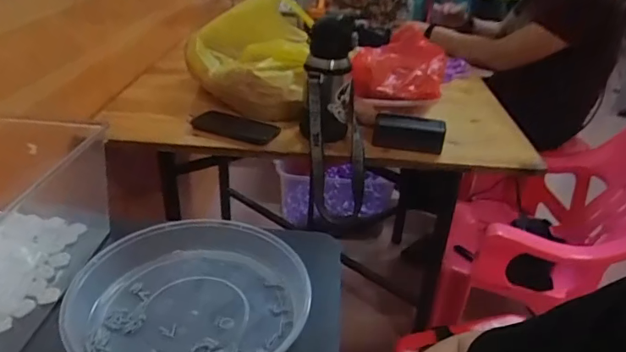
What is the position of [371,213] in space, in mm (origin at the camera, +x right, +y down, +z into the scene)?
(254, 163, 2046)

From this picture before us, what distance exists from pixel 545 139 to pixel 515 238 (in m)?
0.69

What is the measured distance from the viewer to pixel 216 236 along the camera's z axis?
583 mm

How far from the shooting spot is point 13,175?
703mm

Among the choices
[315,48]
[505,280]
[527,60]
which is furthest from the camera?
[527,60]

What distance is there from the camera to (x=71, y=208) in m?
0.61

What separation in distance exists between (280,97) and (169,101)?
30.8cm

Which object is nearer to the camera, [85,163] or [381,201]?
[85,163]

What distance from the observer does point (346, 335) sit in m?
1.51

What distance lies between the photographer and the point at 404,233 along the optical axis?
1914mm

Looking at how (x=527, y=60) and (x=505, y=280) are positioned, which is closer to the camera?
(x=505, y=280)

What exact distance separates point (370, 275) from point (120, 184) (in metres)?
0.81

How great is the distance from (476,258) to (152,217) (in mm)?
839

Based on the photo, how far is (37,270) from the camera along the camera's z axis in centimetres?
53.4

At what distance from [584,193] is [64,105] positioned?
60.04 inches

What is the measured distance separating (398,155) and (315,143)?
0.16 metres

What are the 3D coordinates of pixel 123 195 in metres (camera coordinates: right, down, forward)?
(-0.471, 0.050, 1.179)

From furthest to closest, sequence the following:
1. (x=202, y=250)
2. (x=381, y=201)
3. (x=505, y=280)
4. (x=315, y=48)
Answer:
(x=381, y=201) → (x=505, y=280) → (x=315, y=48) → (x=202, y=250)

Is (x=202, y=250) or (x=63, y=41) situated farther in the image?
(x=63, y=41)

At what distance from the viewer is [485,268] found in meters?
1.19

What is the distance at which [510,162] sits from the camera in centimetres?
90.3

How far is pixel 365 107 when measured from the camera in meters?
0.91

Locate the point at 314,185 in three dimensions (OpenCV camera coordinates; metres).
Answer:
(0.002, 0.019, 0.929)
